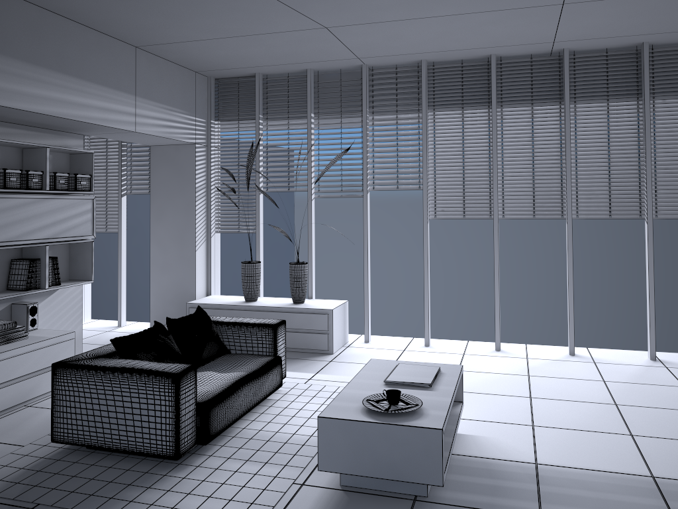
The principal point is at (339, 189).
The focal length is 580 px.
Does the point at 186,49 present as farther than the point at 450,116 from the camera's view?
No

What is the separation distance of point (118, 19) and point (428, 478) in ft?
13.6

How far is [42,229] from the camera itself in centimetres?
492

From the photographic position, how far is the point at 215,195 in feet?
23.2

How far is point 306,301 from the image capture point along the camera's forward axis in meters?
6.41

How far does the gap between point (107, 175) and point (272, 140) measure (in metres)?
2.36

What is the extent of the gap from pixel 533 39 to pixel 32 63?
4356mm

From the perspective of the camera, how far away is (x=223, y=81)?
731 cm

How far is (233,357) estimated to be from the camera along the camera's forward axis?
4.61m

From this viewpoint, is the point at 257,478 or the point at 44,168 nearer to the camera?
the point at 257,478

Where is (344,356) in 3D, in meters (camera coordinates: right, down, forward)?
(0.06, 1.65, 5.77)

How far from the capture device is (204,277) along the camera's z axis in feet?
22.6

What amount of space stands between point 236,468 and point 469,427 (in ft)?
5.16

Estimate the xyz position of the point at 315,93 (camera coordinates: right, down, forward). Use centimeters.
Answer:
(-27, -110, 672)

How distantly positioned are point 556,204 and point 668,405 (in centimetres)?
222

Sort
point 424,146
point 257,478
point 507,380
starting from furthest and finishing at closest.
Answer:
1. point 424,146
2. point 507,380
3. point 257,478

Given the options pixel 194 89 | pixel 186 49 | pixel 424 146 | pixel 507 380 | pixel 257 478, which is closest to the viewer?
pixel 257 478

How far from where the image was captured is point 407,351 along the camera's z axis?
5.96 metres

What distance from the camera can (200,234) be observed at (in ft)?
22.4

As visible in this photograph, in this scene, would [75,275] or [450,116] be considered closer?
[75,275]

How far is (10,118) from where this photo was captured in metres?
4.74

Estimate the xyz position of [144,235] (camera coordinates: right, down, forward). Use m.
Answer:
(-4.55, 1.08, 13.66)

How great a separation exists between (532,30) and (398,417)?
3719 millimetres
